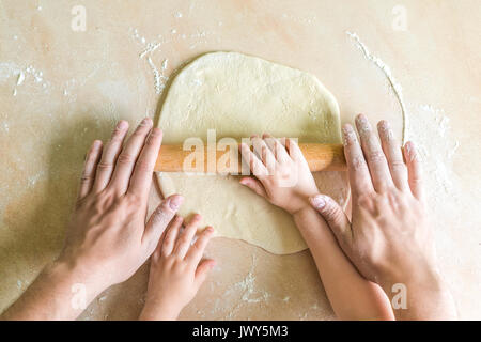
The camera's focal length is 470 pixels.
(1) distance the wooden rolling pin near (x=309, y=152) and the flat dough near (x=238, y=117)
a. 92 mm
b. 43 mm
Solution: a.
(2) The flat dough is how far from the camera?
a. 922 mm
b. 181 mm
c. 312 mm
d. 536 mm
Solution: d.
(3) Depth reading at the wooden rolling pin near (x=309, y=152)?
a. 506 mm
b. 311 mm
Solution: a.
(4) Tell me how far into the scene the spot at (x=362, y=283) sits, measured from the camera.
a. 500 mm
b. 1097 mm
c. 228 mm
Solution: a.
(5) Distance of the spot at (x=316, y=20) from the lens?
a. 5610 mm
b. 2617 mm
c. 569 mm
d. 1221 mm
Solution: c.
(6) What's the camera depth reading for the spot at (x=257, y=60)?
a. 256 mm
b. 547 mm
Solution: b.
(7) Say the depth of the spot at (x=167, y=165).
a. 233 mm
b. 507 mm
c. 1103 mm
Solution: b.
